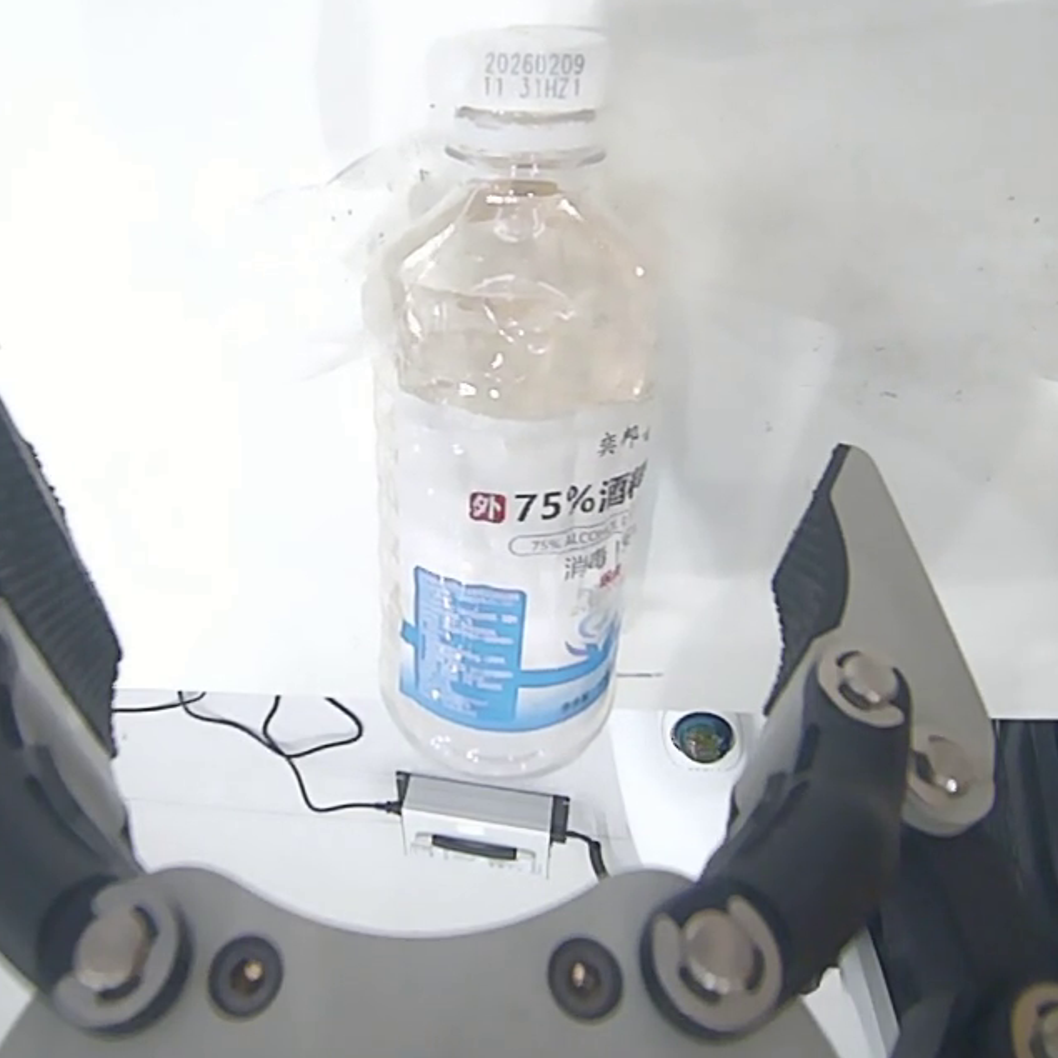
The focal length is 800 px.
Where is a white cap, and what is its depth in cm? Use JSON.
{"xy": [529, 69], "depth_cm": 14.0}
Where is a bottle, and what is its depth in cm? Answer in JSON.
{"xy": [514, 314], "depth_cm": 15.6}
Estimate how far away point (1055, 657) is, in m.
0.229
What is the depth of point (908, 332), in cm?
18.9
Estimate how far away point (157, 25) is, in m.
0.187
